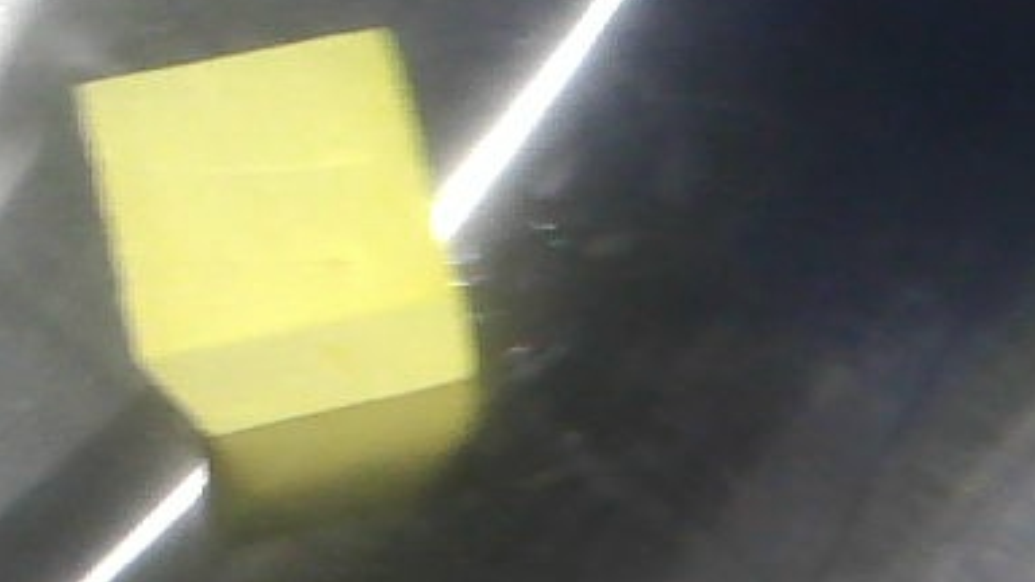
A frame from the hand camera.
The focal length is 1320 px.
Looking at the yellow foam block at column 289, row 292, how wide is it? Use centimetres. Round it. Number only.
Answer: 6
